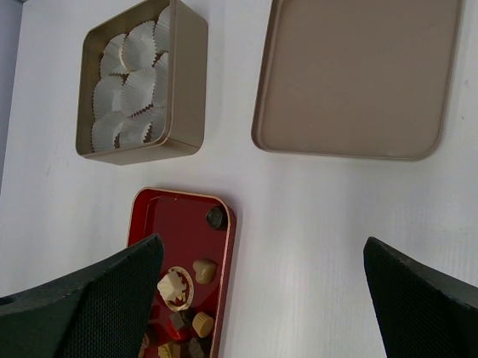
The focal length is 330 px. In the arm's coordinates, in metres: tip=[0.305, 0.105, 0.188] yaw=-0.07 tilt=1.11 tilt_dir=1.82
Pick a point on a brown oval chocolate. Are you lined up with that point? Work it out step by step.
Brown oval chocolate: pixel (205, 268)
Where the gripper would land if lowered straight down: (370, 248)
Offset right in the image ≈ -0.181 m
Offset up in the image ≈ -0.023 m
Image right, in the arm's axes = (cos(yaw), sin(yaw)) = (cos(-0.07), sin(-0.07)) = (0.998, -0.070)
Image up, in the arm's axes = (-sin(yaw), cos(yaw)) = (0.070, 0.998)
Move = offset right · image right + offset up · image up = -0.181 · (0.998, -0.070) + (-0.023) · (0.070, 0.998) = (-0.182, -0.010) m
Goal = tip + move = (0.305, 0.105) + (-0.182, -0.010) = (0.123, 0.095) m
Distance to move = √((-0.182)² + (-0.010)²) = 0.182 m
Lined up (within 0.02 m)? 0.182 ≥ 0.02, so no
